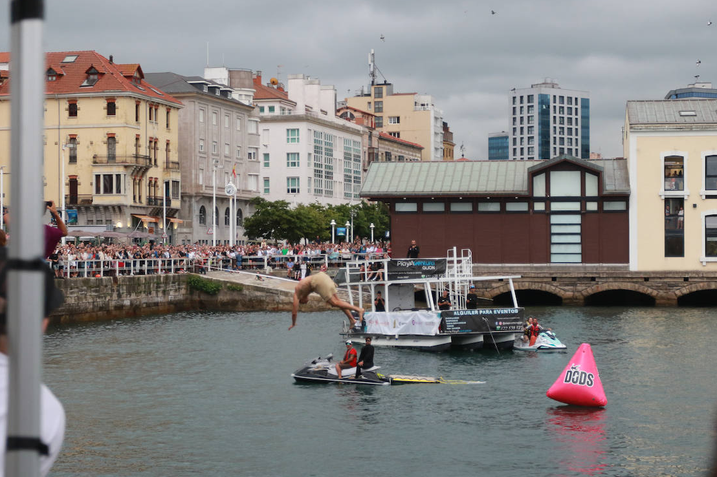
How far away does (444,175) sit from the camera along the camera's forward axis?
65219 millimetres

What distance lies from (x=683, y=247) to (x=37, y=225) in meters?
63.2

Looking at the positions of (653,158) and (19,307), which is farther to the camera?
(653,158)

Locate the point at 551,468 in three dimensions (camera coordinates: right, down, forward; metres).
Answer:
(3.81, 4.53, 20.14)

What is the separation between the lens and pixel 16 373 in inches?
119

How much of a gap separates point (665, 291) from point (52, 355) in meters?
38.3

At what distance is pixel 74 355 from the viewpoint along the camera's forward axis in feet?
125

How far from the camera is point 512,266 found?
63036 mm

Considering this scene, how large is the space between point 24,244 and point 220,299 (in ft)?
192

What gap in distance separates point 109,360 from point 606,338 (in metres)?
20.9

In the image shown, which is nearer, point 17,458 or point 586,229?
point 17,458

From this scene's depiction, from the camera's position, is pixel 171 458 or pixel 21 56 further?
pixel 171 458

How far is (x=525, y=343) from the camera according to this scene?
40.5 m

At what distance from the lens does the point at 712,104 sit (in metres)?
64.1

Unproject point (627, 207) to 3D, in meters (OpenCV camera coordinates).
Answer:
(16.56, -1.94, 62.90)

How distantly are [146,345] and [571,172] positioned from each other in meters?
31.9

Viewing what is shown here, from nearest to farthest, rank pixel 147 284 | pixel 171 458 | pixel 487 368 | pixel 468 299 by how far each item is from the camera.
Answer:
pixel 171 458, pixel 487 368, pixel 468 299, pixel 147 284

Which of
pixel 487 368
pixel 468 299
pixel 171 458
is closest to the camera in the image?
pixel 171 458

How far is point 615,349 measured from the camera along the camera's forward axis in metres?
39.5

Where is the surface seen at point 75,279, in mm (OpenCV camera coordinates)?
(-14548, 2113, 51921)

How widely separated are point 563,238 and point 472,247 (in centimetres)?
562

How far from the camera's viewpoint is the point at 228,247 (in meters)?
72.1

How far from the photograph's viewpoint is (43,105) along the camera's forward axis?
317 cm
